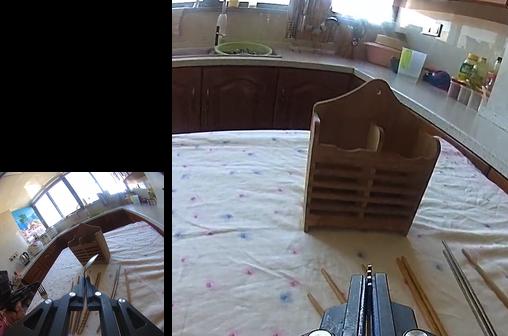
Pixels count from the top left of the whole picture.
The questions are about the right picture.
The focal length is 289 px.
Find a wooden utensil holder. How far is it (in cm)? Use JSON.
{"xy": [370, 178], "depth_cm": 32.8}
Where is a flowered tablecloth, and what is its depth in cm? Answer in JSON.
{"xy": [183, 239], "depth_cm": 28.7}
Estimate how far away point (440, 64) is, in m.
1.501
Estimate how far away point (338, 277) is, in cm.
30.6
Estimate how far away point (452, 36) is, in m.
1.384
